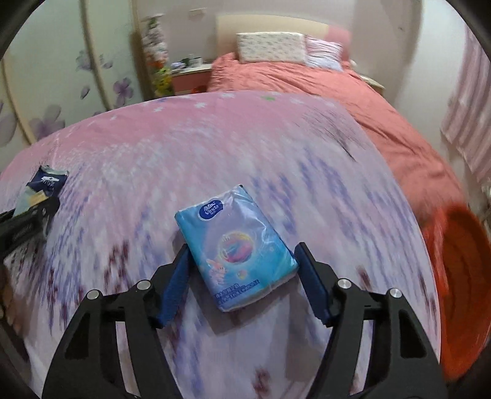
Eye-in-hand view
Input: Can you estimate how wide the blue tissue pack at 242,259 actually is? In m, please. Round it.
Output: 0.05 meters
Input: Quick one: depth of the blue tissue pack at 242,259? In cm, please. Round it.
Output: 10 centimeters
